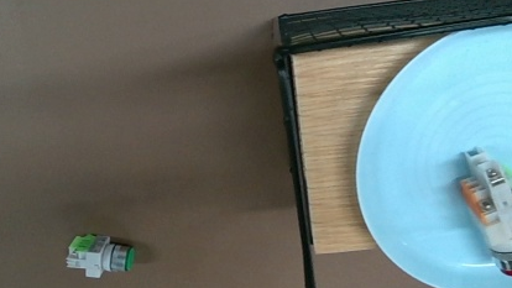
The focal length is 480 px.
If the white-green switch drifted to the left in the image and the button at pixel (496, 211) didn't move, would the two get closer horizontally?
Answer: no
If you average the pixel positions of the white-green switch and the button at pixel (496, 211), is the result to the left or right of the button at pixel (496, 211)?
Answer: left
Moving sideways at a steady speed, the plate at pixel (434, 183) would exit the picture quickest by heading which way, left or right?
Answer: right
A rope from the camera is just long enough to reach the white-green switch. Would it reach the button at pixel (496, 211) too?
Answer: yes
Considering only the white-green switch and the button at pixel (496, 211), is the button at pixel (496, 211) in the foreground or the background?
Answer: the foreground
